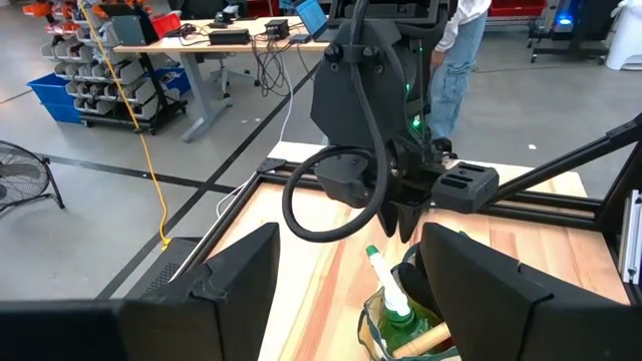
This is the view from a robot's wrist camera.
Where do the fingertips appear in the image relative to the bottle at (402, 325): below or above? above
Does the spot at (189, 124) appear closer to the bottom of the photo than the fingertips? no
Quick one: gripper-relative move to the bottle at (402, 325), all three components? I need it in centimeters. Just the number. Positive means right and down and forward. 8.4, 23.6, 20.9
